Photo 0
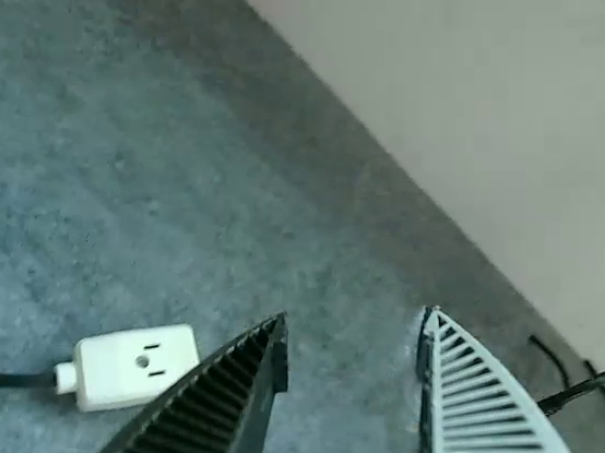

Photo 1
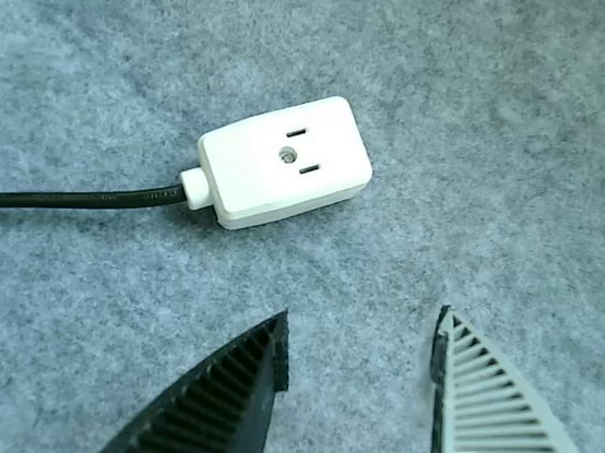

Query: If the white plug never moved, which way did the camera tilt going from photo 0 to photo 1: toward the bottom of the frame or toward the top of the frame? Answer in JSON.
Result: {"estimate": "toward the bottom of the frame"}
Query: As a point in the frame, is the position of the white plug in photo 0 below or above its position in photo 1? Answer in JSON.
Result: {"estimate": "below"}
